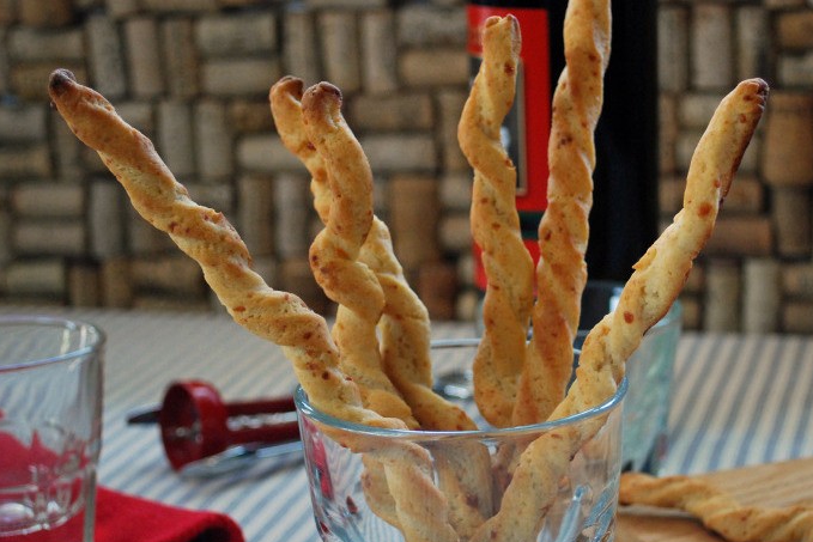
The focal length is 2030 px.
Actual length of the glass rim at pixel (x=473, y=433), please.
about 82 millimetres
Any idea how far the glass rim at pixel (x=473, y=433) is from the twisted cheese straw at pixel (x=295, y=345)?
about 51 millimetres
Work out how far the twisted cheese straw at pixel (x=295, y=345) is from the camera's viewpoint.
about 515 millimetres
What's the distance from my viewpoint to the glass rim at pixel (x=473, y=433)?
about 510 millimetres
